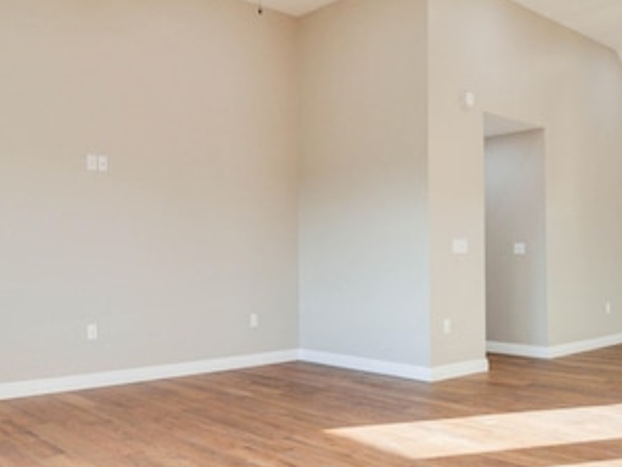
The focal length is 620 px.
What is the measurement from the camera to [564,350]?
6.78 meters

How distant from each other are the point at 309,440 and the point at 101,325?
2329 mm

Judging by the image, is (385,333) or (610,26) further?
(610,26)

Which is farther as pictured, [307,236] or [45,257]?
[307,236]

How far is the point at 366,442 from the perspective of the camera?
3454 mm

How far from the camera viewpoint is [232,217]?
19.7ft

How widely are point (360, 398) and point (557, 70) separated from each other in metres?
4.33

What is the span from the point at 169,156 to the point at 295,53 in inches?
76.8

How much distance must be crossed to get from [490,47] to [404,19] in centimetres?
97

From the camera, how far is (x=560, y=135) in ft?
22.8

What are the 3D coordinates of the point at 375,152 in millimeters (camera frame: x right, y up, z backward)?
(549, 702, -5870)

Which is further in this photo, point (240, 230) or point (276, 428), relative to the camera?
point (240, 230)

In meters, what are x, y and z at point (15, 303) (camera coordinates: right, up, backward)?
(-2.26, -0.54, -4.53)

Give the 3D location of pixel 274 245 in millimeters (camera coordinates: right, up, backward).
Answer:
(-393, -136, -6330)

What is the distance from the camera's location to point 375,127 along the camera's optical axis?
5877 millimetres

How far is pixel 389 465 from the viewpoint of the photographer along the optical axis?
3.05 m

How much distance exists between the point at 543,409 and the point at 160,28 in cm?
434

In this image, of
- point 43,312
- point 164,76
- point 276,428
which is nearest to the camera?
point 276,428

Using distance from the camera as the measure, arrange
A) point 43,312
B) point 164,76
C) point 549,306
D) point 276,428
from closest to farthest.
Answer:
point 276,428 → point 43,312 → point 164,76 → point 549,306

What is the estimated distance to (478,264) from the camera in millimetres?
5823

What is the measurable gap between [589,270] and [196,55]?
15.8ft

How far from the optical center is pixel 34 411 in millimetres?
4050

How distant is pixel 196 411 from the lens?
13.6ft
